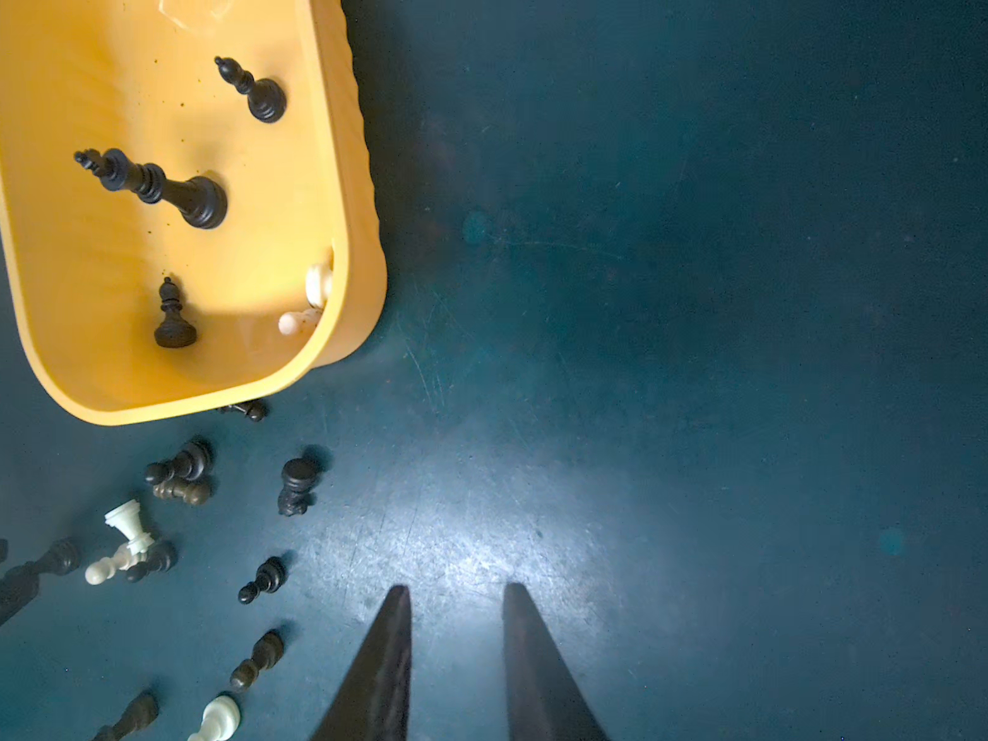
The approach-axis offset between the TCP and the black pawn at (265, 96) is 19.0cm.
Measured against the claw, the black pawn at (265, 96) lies left.
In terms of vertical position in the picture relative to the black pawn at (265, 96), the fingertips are further down.
